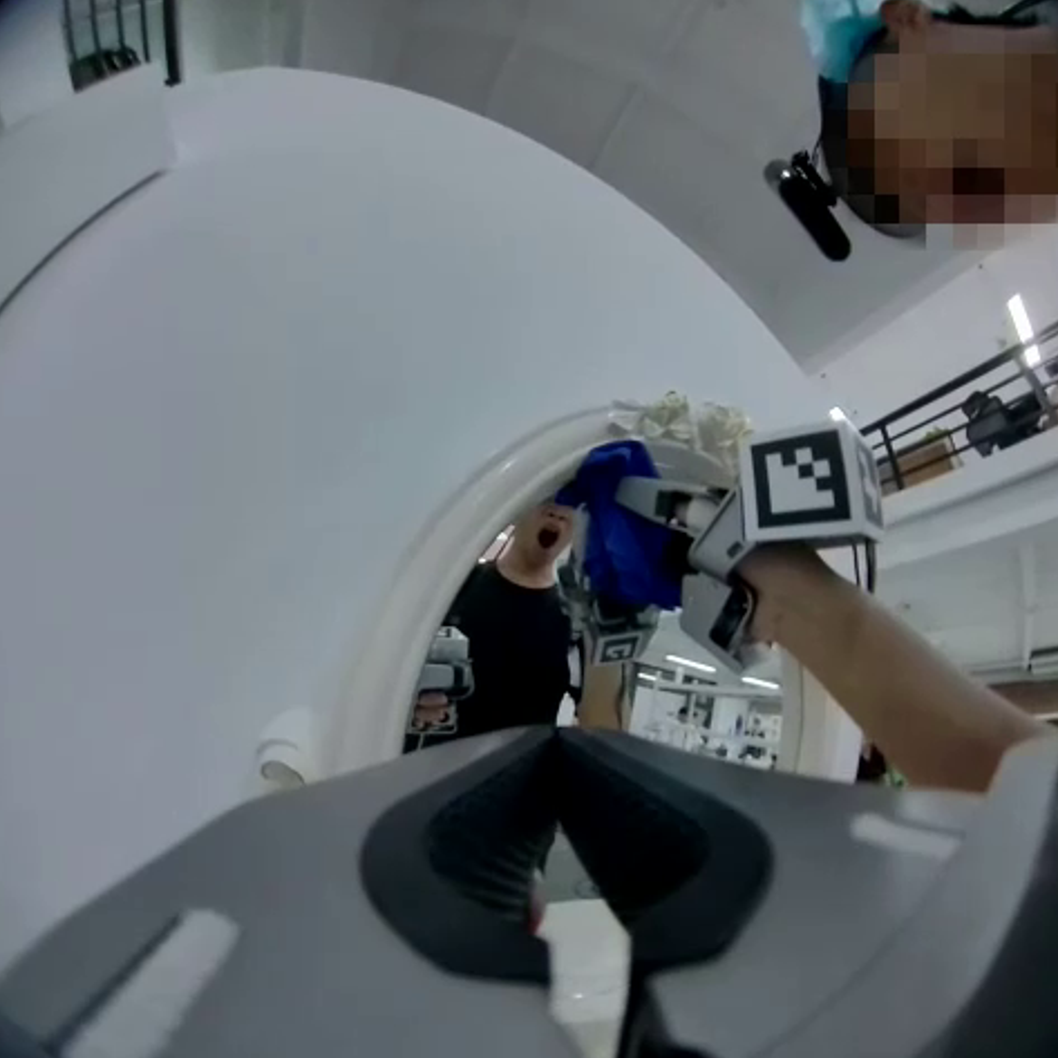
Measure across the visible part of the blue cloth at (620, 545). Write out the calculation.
True size ≈ 14.4 cm
Endpoints: (598, 448), (635, 607)
Apparent size = √((635 − 598)² + (607 − 448)²) = 163 px
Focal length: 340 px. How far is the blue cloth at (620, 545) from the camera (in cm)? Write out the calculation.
Depth = focal length × true size ÷ apparent size = 340 × 14.4 ÷ 163 = 30.0 cm
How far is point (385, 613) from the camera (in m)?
0.20
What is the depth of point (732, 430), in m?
0.34
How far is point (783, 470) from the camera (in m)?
0.17
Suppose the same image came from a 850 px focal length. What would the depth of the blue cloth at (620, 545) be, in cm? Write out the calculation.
Depth = focal length × true size ÷ apparent size = 850 × 14.4 ÷ 163 = 75.1 cm
